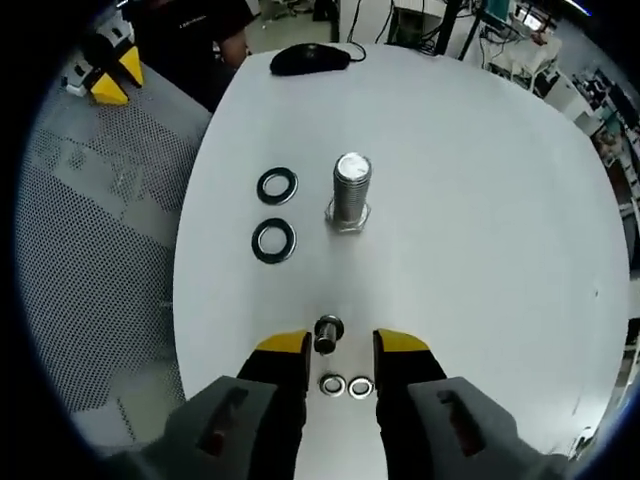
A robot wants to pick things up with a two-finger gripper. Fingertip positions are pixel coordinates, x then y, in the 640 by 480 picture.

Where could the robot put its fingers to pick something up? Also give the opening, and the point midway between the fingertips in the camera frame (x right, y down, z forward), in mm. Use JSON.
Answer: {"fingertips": [[305, 199], [393, 201]], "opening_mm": 54, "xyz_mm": [10, -23, 125]}

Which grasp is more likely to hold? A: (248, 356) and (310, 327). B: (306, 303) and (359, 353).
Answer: B

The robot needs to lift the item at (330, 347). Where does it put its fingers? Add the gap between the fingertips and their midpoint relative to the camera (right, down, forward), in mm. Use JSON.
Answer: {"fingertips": [[323, 358], [331, 310]], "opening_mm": 32, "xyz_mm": [-4, 59, 119]}

